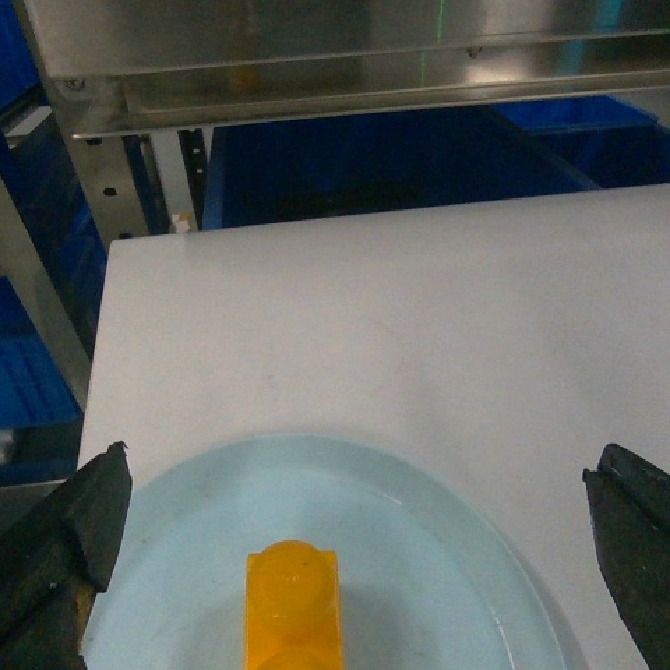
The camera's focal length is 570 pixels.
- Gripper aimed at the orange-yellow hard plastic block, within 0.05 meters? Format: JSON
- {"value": false}
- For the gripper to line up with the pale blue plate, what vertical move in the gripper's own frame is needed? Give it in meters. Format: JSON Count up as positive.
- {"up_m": -0.121}
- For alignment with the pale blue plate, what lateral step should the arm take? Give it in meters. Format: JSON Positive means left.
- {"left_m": -0.042}
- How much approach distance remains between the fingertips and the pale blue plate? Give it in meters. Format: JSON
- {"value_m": 0.062}
